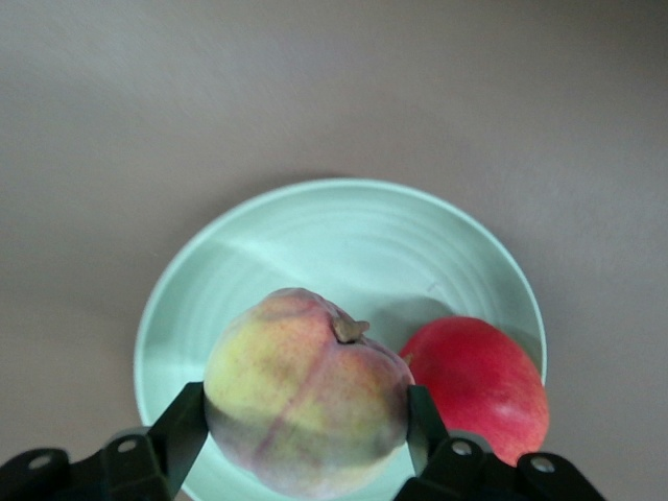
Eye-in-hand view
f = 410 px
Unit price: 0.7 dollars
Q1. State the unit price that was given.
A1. 0.7 dollars

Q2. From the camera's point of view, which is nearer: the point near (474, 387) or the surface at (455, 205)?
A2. The point near (474, 387).

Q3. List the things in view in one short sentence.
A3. A peach, a red fruit, a pale green plate and two black gripper fingers are in view.

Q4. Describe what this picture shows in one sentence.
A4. A black gripper is positioned around a yellow and pink peach next to a red fruit on a pale green plate, which rests on a plain greyish-brown surface.

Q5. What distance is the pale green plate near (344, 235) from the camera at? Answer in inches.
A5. Roughly 8.9 inches.

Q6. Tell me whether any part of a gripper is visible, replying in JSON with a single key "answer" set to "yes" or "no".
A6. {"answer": "yes"}

